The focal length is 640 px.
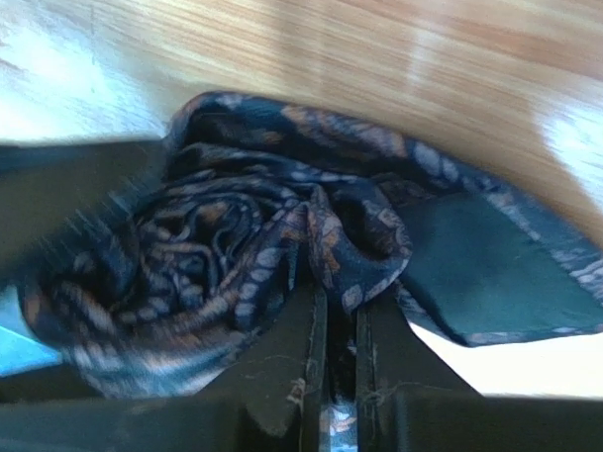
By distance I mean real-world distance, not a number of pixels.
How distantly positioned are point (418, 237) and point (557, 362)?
67 mm

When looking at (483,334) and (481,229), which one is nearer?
(481,229)

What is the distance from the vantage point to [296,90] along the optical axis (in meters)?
0.122

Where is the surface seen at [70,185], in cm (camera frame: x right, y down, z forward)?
(-4.4, -0.8, 12.6)

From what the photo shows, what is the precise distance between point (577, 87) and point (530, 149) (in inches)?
0.68

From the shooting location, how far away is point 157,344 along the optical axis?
0.449 ft

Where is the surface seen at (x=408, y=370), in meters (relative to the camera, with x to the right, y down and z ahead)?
(0.015, 0.020, 0.088)

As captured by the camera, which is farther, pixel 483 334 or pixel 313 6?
pixel 483 334

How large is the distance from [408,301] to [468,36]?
6.5cm

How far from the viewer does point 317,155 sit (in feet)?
0.428

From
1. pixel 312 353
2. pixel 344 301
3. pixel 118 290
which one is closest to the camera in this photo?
pixel 312 353

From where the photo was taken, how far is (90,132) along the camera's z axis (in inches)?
6.90

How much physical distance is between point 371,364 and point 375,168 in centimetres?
4.8

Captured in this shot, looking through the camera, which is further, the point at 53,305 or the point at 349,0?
the point at 53,305

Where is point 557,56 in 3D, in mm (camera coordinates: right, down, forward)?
(37, -24, 89)

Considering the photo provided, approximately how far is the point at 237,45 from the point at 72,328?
68mm

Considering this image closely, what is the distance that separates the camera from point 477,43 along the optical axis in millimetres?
93

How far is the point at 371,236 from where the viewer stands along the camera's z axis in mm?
128

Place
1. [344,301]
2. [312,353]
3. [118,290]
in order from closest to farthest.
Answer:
[312,353] < [344,301] < [118,290]

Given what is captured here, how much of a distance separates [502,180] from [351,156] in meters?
0.030

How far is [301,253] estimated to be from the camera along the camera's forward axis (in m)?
0.130

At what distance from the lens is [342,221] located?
5.06 inches

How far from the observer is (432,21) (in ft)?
0.308
